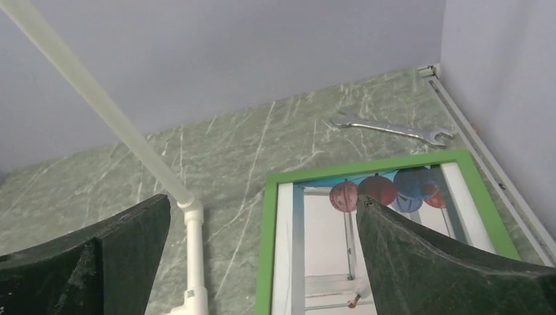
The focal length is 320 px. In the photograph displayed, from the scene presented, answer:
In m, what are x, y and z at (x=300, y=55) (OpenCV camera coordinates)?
(0.048, -0.219, 0.684)

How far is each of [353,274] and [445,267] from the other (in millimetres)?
389

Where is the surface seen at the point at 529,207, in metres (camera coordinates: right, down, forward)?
(0.381, 0.076, 0.477)

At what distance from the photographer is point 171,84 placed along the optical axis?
2.352ft

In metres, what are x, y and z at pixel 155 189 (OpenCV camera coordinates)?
(-0.261, 0.068, 0.663)

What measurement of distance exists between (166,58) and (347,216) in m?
0.497

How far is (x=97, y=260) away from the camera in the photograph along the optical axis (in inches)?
3.47

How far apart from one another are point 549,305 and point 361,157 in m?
0.538

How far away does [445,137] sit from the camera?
0.556m

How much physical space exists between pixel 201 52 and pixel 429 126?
0.477 m

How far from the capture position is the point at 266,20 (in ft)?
2.054

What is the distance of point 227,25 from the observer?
628 millimetres

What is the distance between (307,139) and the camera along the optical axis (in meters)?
0.643

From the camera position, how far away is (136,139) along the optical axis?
1.439 feet

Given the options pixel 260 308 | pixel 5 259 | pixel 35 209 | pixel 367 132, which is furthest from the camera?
pixel 35 209

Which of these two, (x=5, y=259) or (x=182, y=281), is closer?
(x=5, y=259)

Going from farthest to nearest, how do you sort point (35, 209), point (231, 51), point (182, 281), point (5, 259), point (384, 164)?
point (35, 209)
point (231, 51)
point (384, 164)
point (182, 281)
point (5, 259)

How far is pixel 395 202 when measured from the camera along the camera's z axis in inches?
19.14

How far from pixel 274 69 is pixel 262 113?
0.104 meters

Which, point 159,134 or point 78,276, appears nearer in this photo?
point 78,276

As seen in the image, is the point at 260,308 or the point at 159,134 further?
the point at 159,134

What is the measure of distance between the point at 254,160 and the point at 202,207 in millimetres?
143

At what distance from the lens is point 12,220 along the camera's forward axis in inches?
28.40
